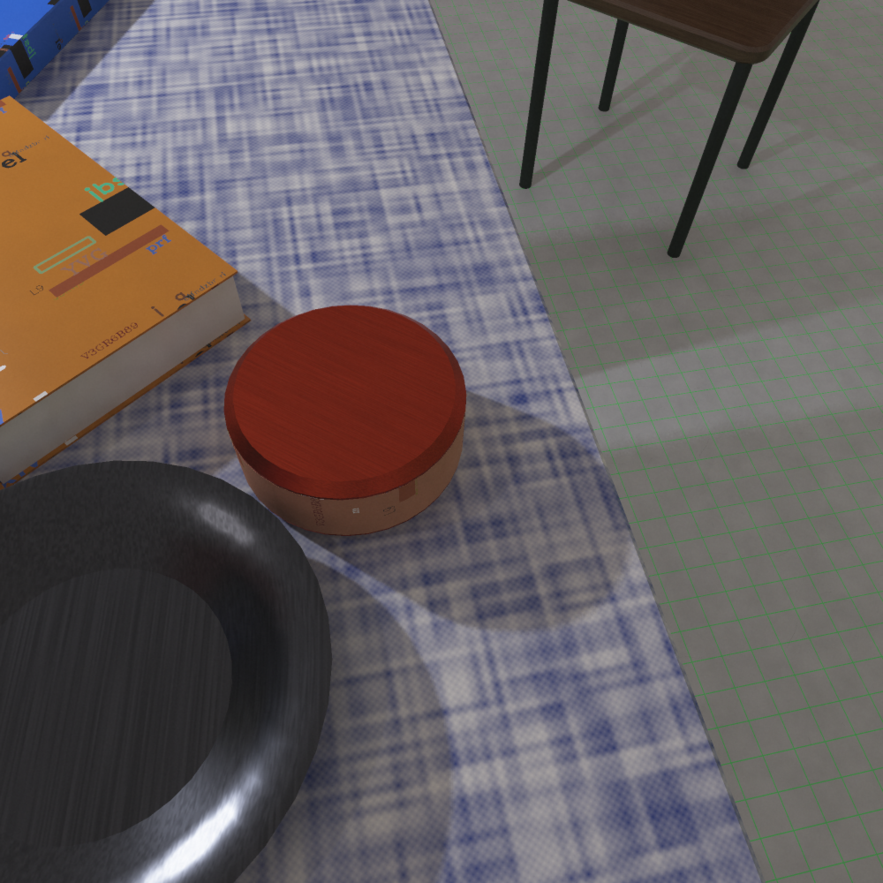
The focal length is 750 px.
How far is the can at (347, 418) from me, looking through this camera, in cm?
25.5 cm
Range to the surface at (228, 536), in cm?
25.2 cm
Determine the additional camera distance of the surface at (408, 391) over the surface at (249, 736). Answer in cm.
4.0 cm
Give me the difference in range between the surface at (597, 295) and the surface at (424, 343), the first being farther. Answer in cm.
128.6 cm
What is the depth value of the surface at (196, 509), in cm?
25.6 cm
What distance is the surface at (50, 49) from the camera at, in cm?
42.6 cm
